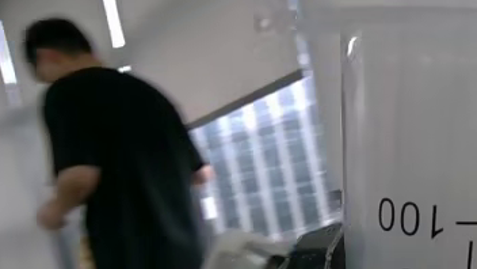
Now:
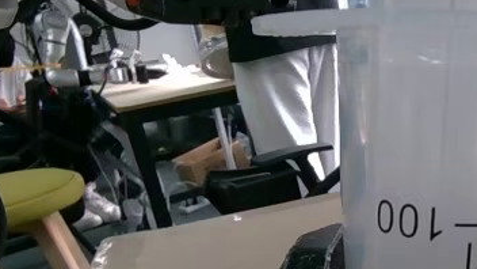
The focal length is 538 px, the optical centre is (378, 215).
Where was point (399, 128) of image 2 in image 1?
moved
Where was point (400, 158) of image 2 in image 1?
moved
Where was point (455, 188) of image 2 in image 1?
moved
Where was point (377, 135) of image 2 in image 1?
moved
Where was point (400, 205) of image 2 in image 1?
moved
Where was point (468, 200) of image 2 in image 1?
moved
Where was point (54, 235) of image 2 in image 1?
out of view
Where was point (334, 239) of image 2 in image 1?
on the gripper
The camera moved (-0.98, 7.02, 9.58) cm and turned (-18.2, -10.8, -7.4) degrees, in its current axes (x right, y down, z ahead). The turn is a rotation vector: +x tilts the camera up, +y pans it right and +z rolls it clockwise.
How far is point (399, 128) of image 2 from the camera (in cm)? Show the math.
In image 1: it moved, so can't triangulate
Depth ≈ 7.3 cm
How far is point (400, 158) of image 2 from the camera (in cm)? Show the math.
In image 1: it moved, so can't triangulate
Depth ≈ 7.4 cm
